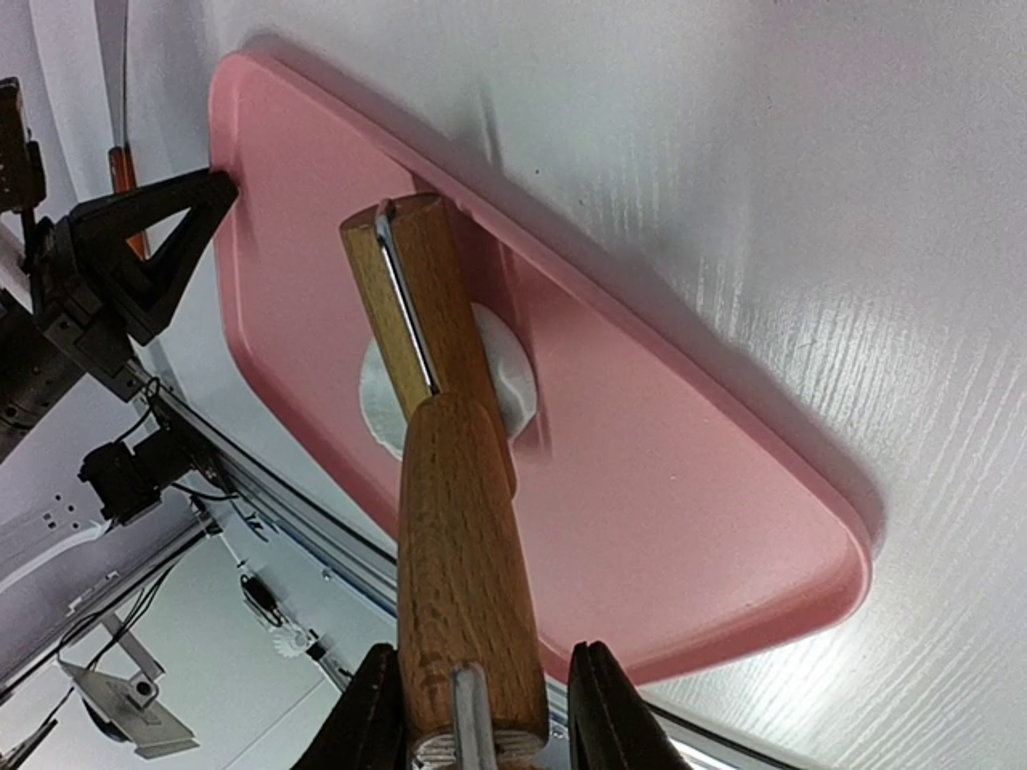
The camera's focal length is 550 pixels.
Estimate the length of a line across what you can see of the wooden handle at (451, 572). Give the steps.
Real size ≈ 2.4 cm
Edges: (400, 579), (524, 563)
Apparent size = √((524 − 400)² + (579 − 563)²) = 125 px
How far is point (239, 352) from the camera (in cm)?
32.8
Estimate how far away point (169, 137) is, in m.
0.27
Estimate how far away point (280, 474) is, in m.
0.45
